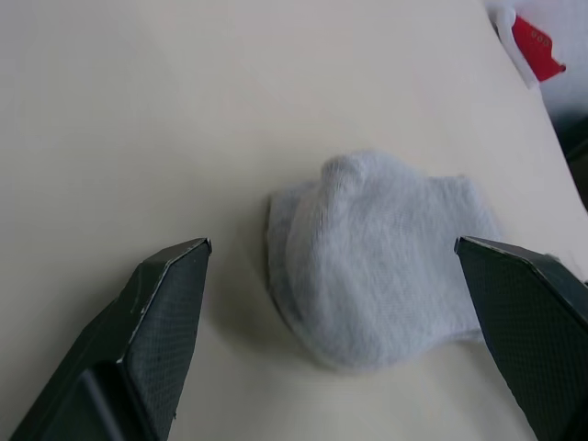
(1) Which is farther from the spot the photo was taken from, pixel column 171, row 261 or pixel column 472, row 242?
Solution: Pixel column 472, row 242
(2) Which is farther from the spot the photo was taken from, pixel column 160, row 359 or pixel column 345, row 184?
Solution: Pixel column 345, row 184
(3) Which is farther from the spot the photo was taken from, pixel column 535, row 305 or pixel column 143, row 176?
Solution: Pixel column 143, row 176
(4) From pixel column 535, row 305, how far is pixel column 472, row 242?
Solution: Roughly 2.8 centimeters
